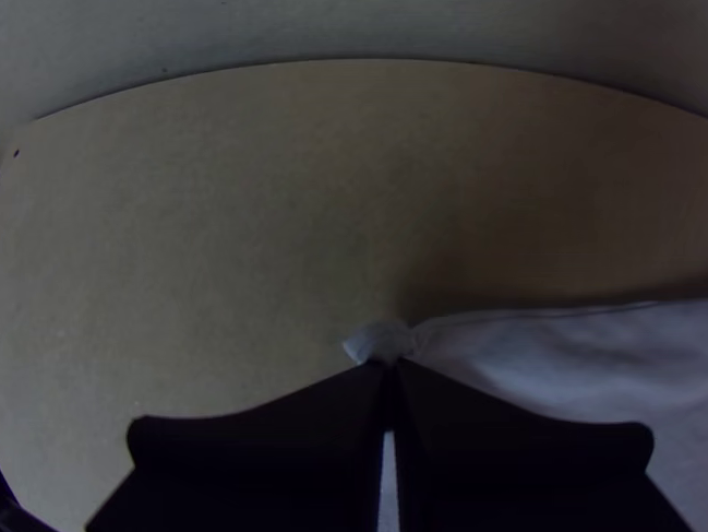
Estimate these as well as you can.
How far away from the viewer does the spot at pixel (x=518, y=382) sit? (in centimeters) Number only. 12.7
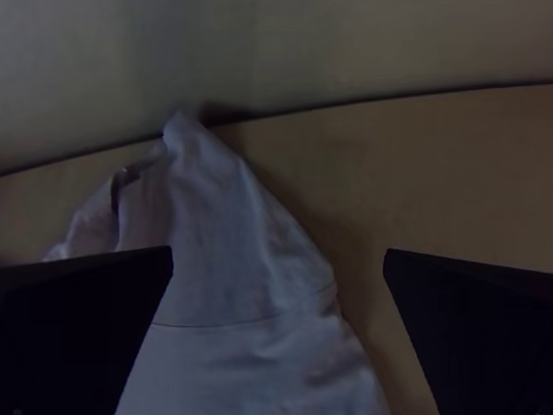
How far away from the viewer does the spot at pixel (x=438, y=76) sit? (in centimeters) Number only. 26.4
